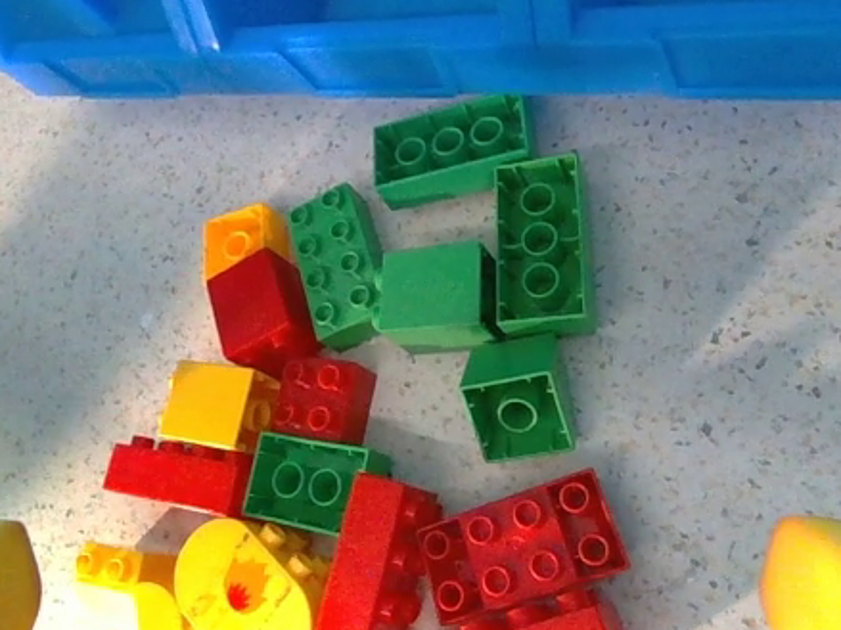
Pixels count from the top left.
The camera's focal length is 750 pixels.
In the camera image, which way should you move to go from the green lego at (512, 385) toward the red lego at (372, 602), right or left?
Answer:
left
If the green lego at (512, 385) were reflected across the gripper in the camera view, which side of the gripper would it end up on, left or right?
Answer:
left
